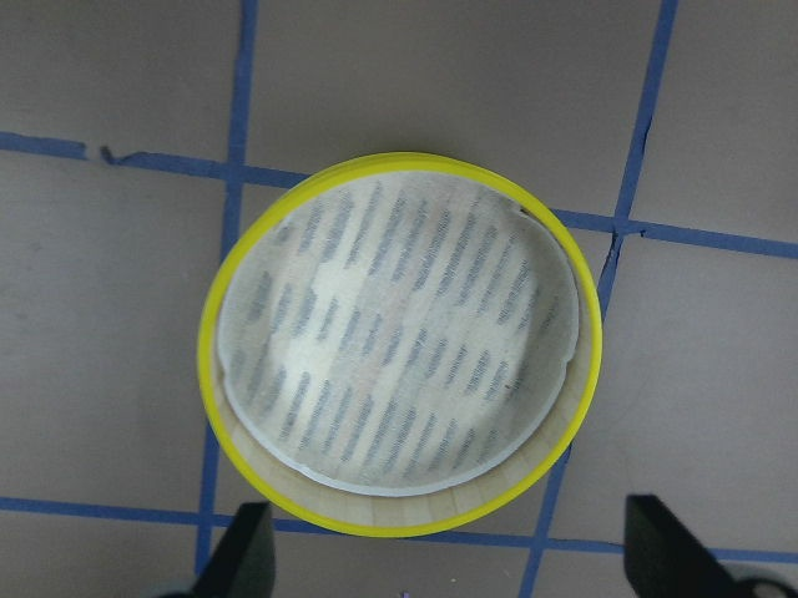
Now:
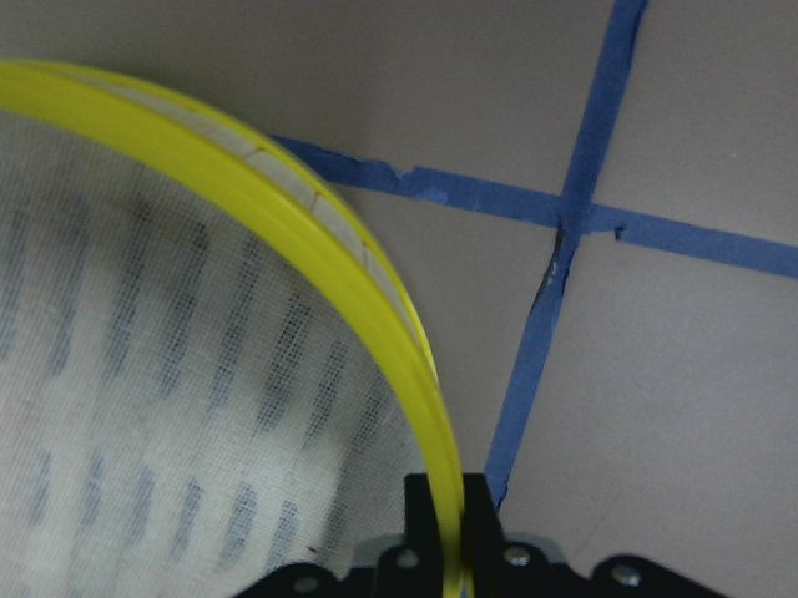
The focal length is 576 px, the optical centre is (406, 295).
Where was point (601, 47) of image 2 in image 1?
[630, 147]
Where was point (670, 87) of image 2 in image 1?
[662, 163]
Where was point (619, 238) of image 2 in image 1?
[642, 236]
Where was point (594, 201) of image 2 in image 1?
[630, 218]
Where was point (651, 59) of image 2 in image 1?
[653, 151]
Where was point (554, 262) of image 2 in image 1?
[611, 250]
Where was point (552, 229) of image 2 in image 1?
[610, 234]
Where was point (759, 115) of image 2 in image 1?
[705, 173]
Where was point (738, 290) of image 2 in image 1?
[703, 258]
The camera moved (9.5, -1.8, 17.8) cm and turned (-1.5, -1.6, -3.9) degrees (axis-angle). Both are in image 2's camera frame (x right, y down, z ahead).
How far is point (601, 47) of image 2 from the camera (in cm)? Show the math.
Match in image 1: (630, 147)
Lens distortion: small
With the camera's turn undone = (630, 147) rotated by (1.5, 1.6, 3.9) degrees = (661, 145)
Disparity in y = 145 - 47 = 98 px
Pixels from centre = 145 - 295 = -150 px
Depth = (focal length · move down - pixels from centre · move ahead) / disparity = (576 · (-1.8) - (-150) · 17.8) / 98 = (-1036.8 - (-2670)) / 98 = 1633.2 / 98 = 16.7 cm
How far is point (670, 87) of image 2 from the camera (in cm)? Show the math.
Match in image 1: (662, 163)
Lens distortion: small
With the camera's turn undone = (662, 163) rotated by (1.5, 1.6, 3.9) degrees = (692, 164)
Disparity in y = 164 - 87 = 77 px
Pixels from centre = 164 - 295 = -131 px
Depth = (focal length · move down - pixels from centre · move ahead) / disparity = (576 · (-1.8) - (-131) · 17.8) / 77 = (-1036.8 - (-2331.8)) / 77 = 1295 / 77 = 16.8 cm
